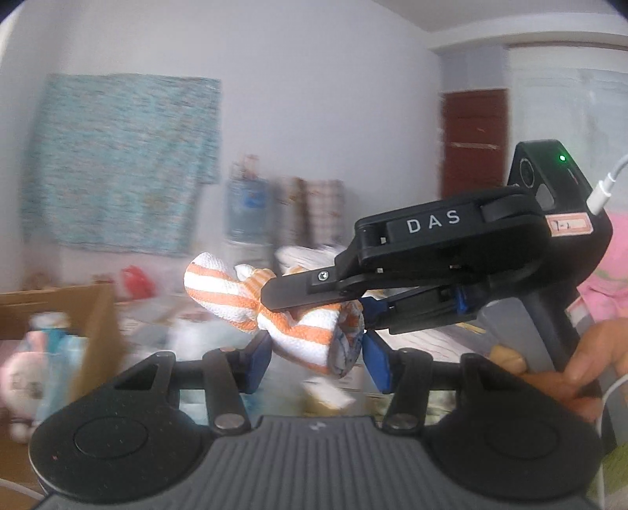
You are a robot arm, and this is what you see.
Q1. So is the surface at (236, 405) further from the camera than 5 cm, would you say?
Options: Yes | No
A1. Yes

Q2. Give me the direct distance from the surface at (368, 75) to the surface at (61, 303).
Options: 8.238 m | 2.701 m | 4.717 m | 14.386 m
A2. 2.701 m

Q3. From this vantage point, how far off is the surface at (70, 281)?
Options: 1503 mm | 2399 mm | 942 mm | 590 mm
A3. 1503 mm

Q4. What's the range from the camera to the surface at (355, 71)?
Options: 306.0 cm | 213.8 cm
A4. 213.8 cm

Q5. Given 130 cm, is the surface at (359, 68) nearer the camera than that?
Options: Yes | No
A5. No

